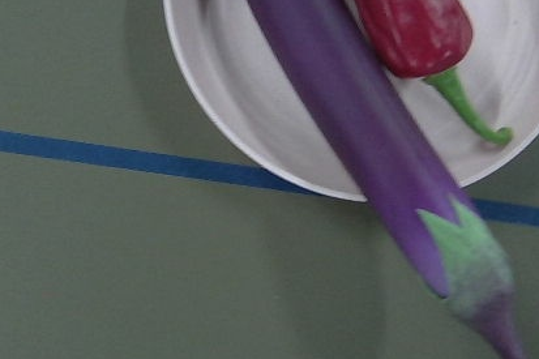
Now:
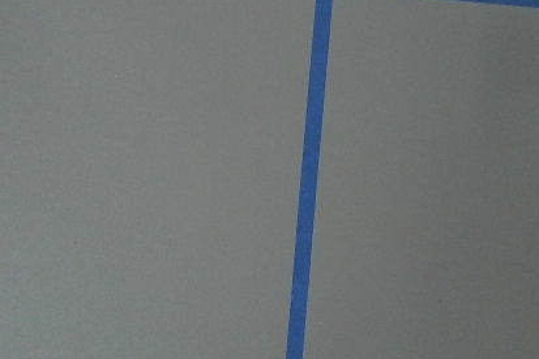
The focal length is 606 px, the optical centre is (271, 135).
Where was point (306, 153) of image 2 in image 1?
out of view
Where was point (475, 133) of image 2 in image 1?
[31, 315]
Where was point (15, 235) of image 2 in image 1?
out of view
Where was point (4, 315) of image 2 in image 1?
out of view
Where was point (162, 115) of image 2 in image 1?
out of view
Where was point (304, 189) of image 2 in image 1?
out of view
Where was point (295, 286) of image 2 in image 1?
out of view
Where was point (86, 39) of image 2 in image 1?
out of view
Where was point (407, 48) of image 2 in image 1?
out of view
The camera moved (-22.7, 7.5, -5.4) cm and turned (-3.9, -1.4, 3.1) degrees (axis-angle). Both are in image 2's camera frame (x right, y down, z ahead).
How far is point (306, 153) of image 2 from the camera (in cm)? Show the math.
Match in image 1: out of view, so can't triangulate
Depth ≈ 35.8 cm
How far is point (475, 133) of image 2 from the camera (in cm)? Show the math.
Match in image 1: (31, 315)
Lens distortion: small
With the camera's turn undone = (31, 315) rotated by (3.9, 1.4, -3.1) degrees = (61, 281)
Disparity in x = 61 − 475 = -414 px
Pixels from centre = 61 − 271 = -210 px
Depth = (focal length × move right − pixels from centre × move ahead) / disparity = (606 × (-22.7) − (-210) × (-5.4)) / (-414) = (-13756.2 − 1134) / (-414) = -14890.2 / (-414) = 36.0 cm
